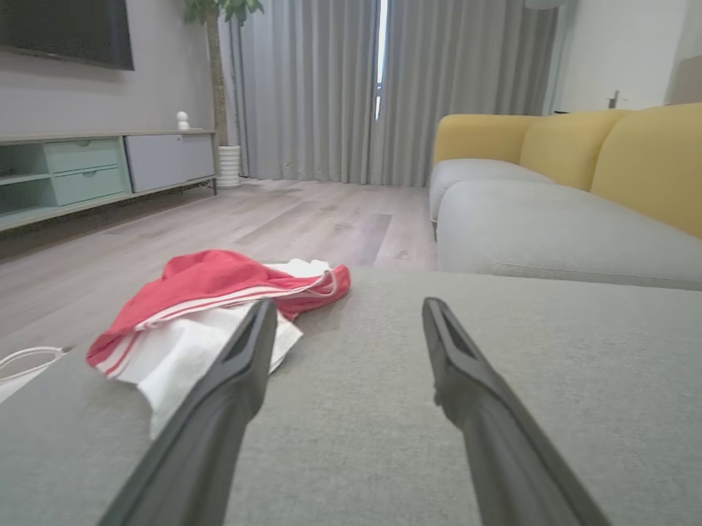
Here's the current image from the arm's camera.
[request] I want to know how far the wooden floor seen at (x=286, y=220) is from the camera.
[reply] About 228 cm.
[request] Please compute the straight-line distance between the wooden floor seen at (x=286, y=220) and the point at (x=468, y=181).
[reply] About 115 cm.
[request] Let me know the depth of the point at (x=290, y=141).
[reply] About 385 cm.
[request] What's the camera's distance to the point at (x=409, y=122)?
[reply] About 360 cm.
[request] depth of the point at (x=542, y=101)
[reply] About 335 cm.
[request] Looking at this photo, is the point at (x=66, y=490) or the point at (x=468, y=181) farther from where the picture was taken?
[reply] The point at (x=468, y=181).
